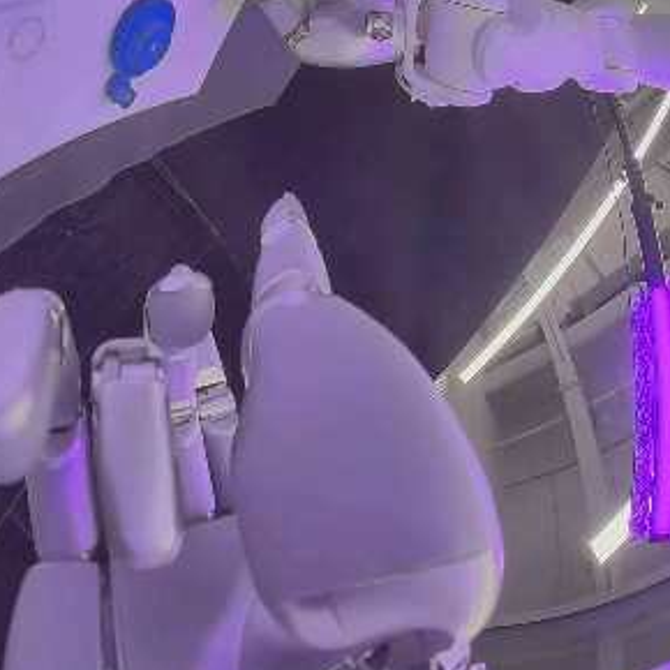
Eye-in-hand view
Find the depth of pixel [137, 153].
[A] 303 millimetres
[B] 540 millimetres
[A]
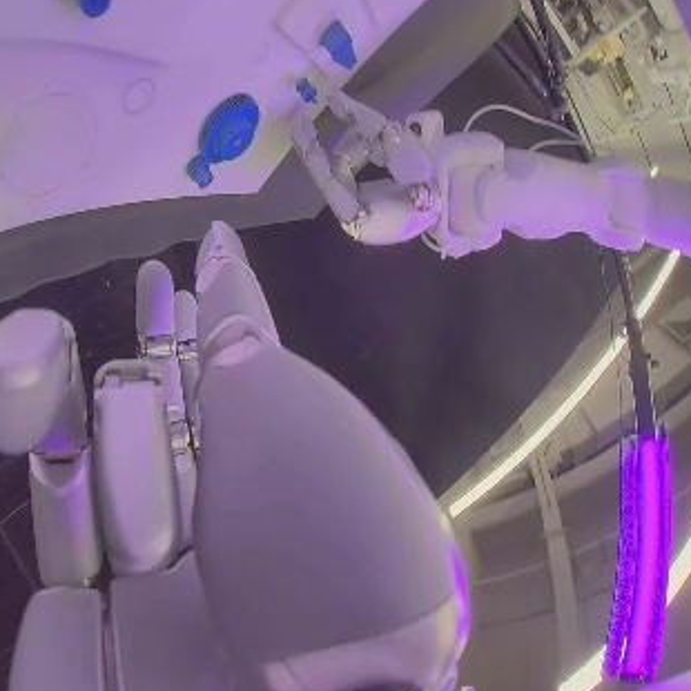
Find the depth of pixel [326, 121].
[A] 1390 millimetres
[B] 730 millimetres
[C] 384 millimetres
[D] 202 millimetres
[C]
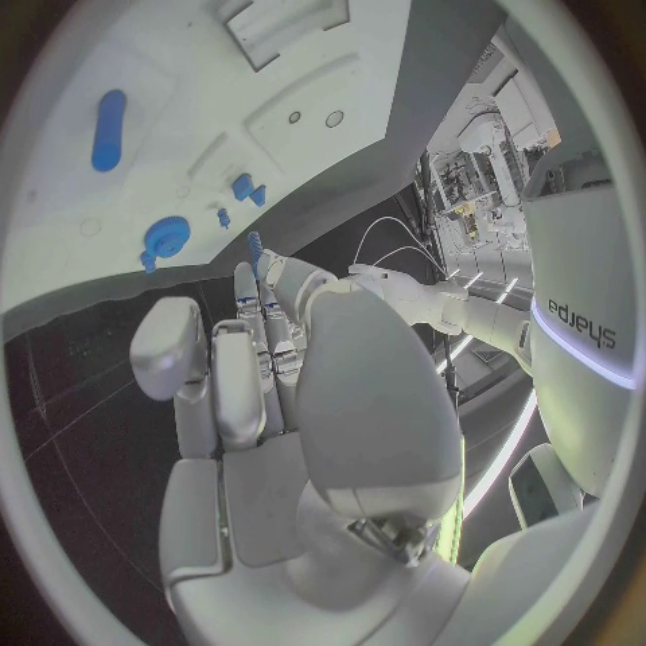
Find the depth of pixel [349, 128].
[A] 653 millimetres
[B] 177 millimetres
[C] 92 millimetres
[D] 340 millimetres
[B]
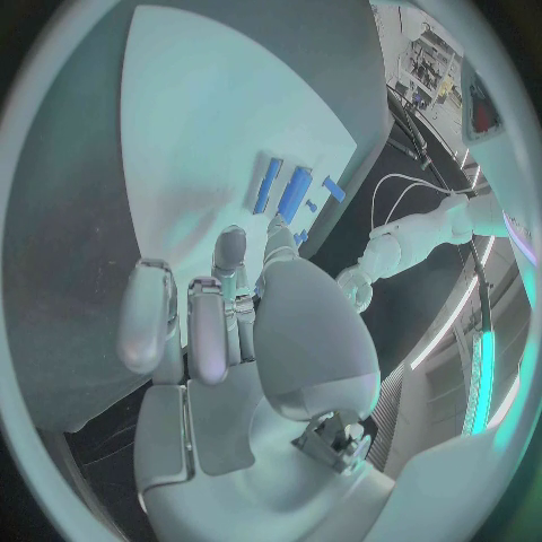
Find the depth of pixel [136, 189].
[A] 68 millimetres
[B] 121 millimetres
[A]
